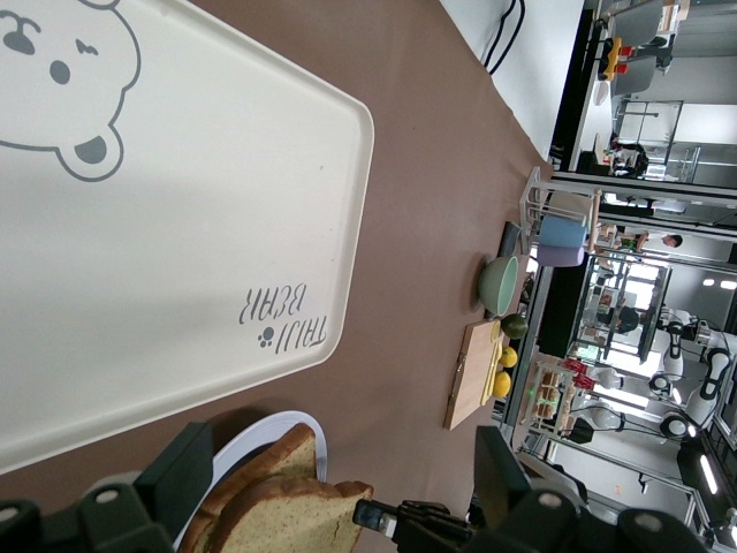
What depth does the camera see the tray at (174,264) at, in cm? Its depth is about 30.1 centimetres.
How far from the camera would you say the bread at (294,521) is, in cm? 39.9 centimetres from the camera.
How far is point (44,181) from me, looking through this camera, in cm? Approximately 22.5 centimetres.
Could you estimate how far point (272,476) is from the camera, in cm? I'd estimate 39.1 centimetres.
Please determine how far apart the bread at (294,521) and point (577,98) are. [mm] Just about 1913 millimetres.
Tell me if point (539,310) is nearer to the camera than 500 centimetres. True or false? True.
